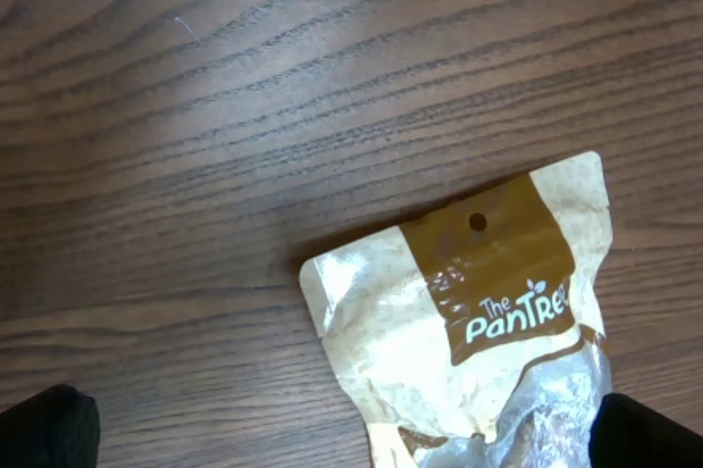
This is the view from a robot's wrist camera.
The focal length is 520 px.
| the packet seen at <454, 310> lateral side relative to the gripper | Right. |
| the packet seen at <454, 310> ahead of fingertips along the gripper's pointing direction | 89 mm. |
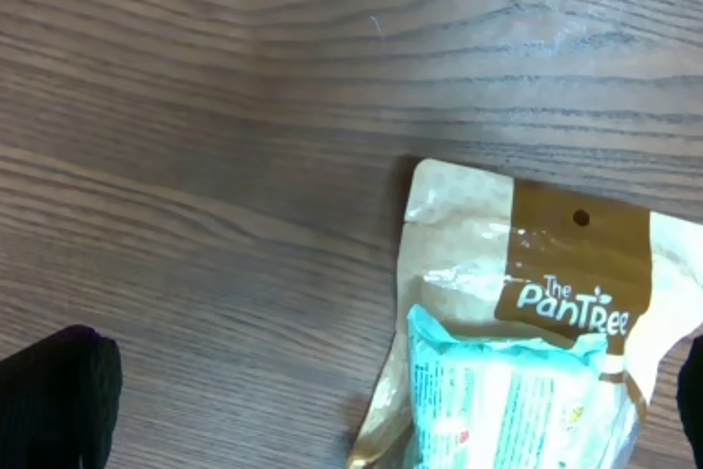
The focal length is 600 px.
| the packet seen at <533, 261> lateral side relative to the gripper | Right. |
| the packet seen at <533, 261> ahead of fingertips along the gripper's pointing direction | 129 mm. |
